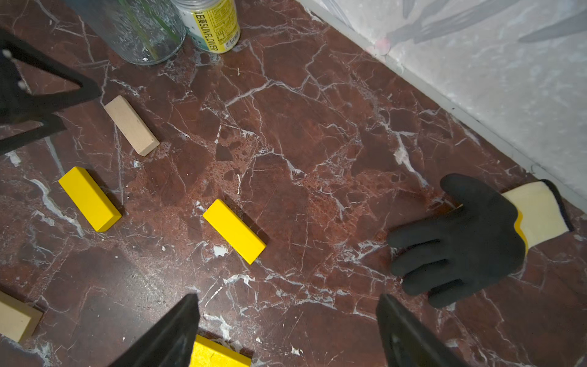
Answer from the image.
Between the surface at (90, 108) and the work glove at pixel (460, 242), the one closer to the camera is the work glove at pixel (460, 242).
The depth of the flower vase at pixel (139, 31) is 27.9 centimetres.
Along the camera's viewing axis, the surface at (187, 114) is 31.9 centimetres out.
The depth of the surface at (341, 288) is 28.2 centimetres.
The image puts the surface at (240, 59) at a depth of 33.3 centimetres.
